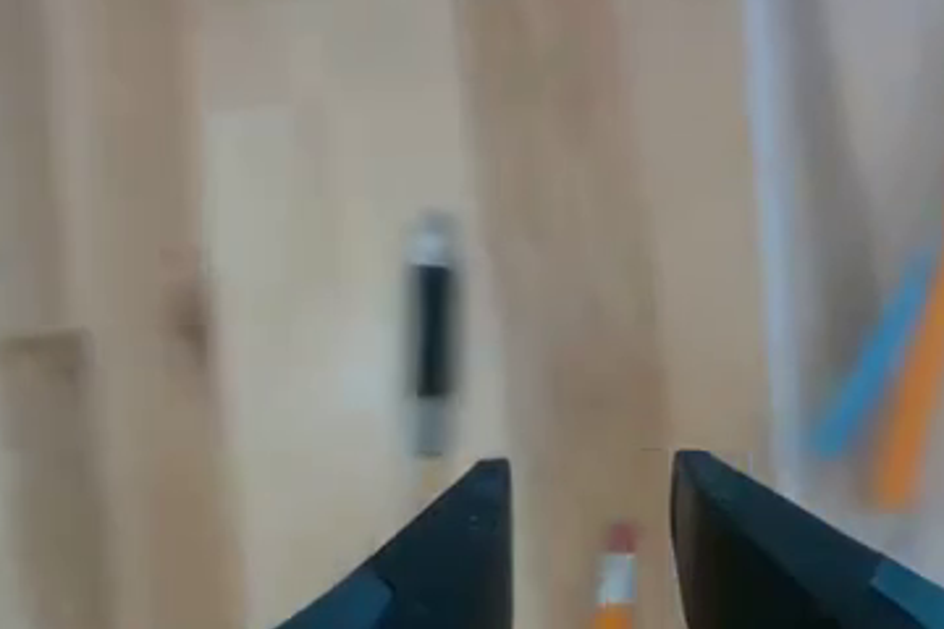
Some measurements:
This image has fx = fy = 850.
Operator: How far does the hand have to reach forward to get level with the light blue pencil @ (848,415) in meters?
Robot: 0.109 m ahead.
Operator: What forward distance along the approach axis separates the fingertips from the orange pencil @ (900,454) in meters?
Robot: Still 0.103 m.
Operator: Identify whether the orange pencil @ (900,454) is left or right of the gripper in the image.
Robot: The orange pencil @ (900,454)? right.
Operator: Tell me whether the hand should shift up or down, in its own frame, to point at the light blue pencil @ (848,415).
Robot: In the tool frame, pointing straight at the light blue pencil @ (848,415) requires the gripper to move down.
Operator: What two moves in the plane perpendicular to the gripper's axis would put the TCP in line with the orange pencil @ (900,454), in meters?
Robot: To center the orange pencil @ (900,454) on the tool axis, the gripper moves 0.092 m right and 0.048 m down.
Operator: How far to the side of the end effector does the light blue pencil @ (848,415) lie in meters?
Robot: 0.079 m right to line up with the light blue pencil @ (848,415).
